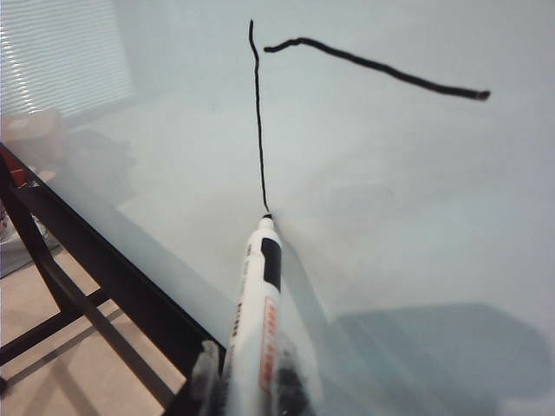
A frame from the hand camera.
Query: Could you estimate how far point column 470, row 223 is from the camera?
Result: 113 mm.
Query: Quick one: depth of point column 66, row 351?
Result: 1139 mm.
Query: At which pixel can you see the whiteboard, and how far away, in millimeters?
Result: column 390, row 217, 134 mm
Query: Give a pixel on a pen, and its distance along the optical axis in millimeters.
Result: column 260, row 302, 123 mm
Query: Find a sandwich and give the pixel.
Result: No sandwich visible.
